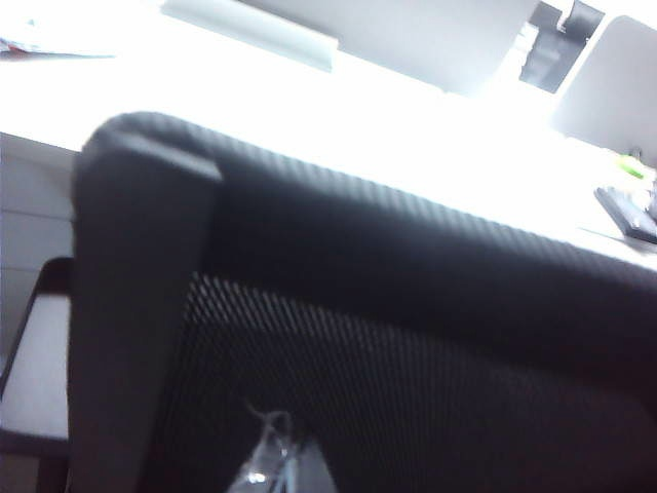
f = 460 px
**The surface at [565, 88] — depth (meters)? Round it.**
1.27 meters

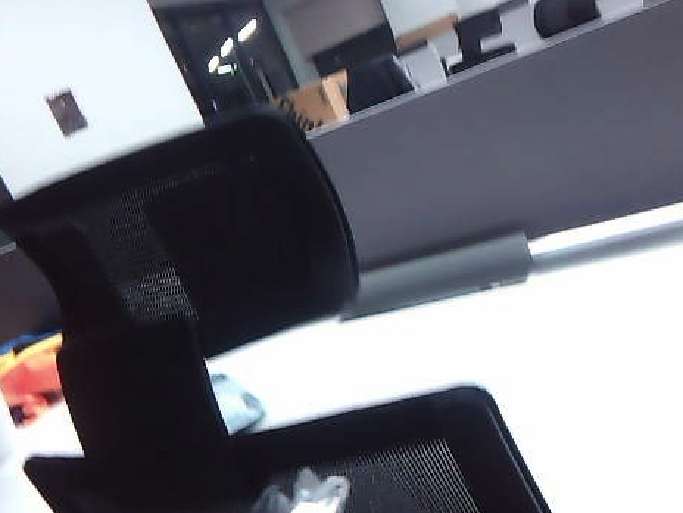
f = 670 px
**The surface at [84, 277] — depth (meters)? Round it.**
0.51 meters

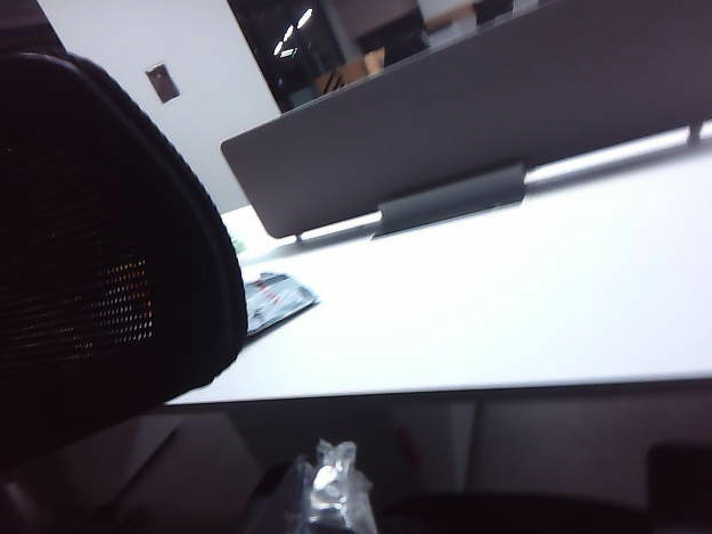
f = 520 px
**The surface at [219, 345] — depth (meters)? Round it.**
0.23 meters

